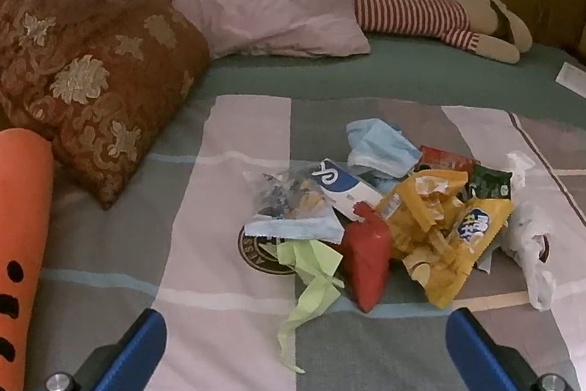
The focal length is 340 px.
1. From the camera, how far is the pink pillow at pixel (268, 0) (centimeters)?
Roughly 69.5 centimeters from the viewpoint.
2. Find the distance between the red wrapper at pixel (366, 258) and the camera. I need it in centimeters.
Close to 29.1 centimeters.
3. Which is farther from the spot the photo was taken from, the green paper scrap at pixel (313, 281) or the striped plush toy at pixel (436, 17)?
The farther one is the striped plush toy.
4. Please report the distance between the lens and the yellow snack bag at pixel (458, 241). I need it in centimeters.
Looks like 25.8 centimeters.
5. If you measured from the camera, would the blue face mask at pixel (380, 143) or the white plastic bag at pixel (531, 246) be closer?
The white plastic bag, by the look of it.
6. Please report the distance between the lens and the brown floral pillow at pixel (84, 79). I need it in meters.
0.337 meters from the camera.
